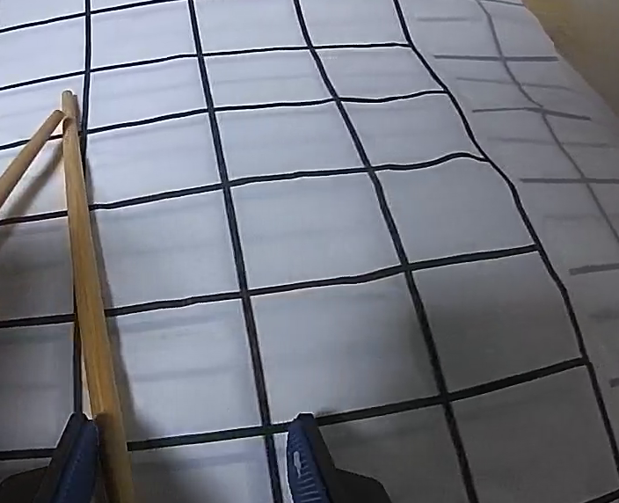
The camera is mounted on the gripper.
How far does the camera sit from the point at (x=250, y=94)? About 19.9cm.
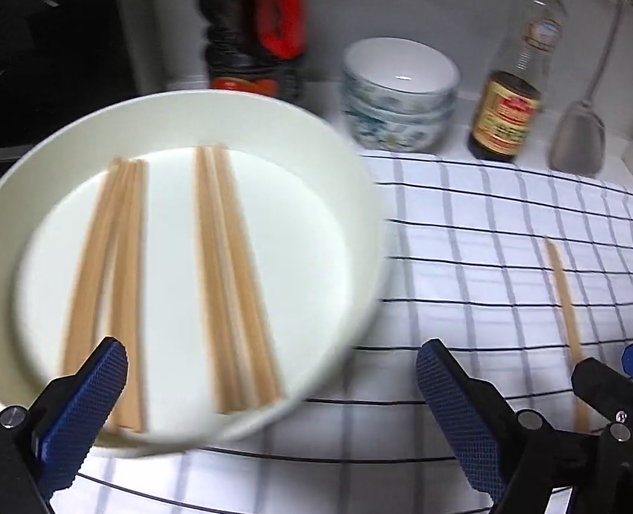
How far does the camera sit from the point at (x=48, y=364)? About 18.7cm.
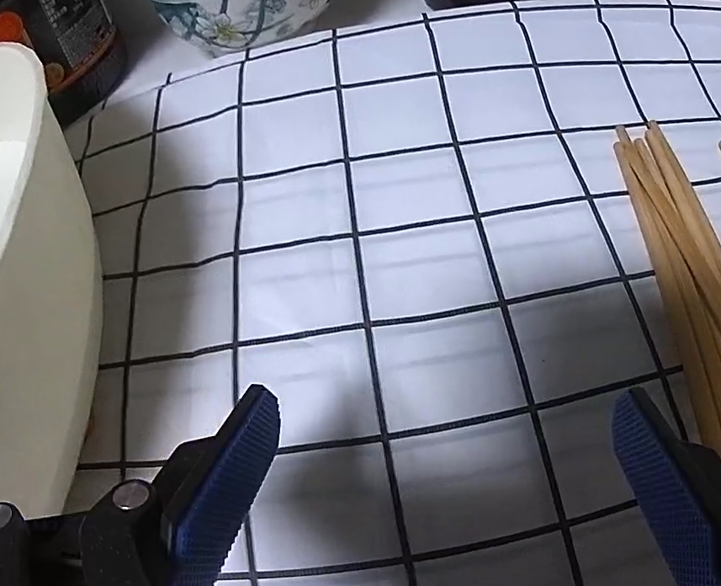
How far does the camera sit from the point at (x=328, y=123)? About 22.2cm.
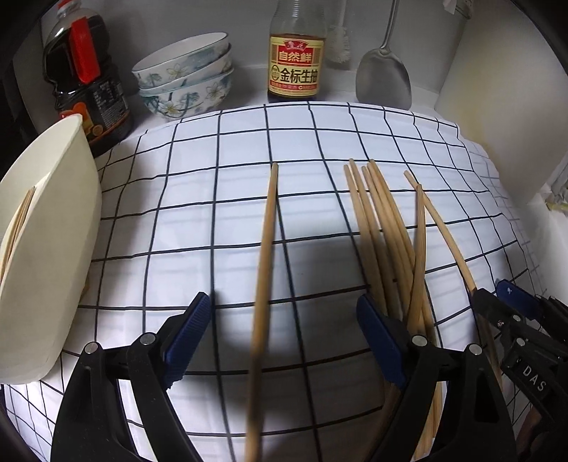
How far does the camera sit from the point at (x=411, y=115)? About 21.3cm.
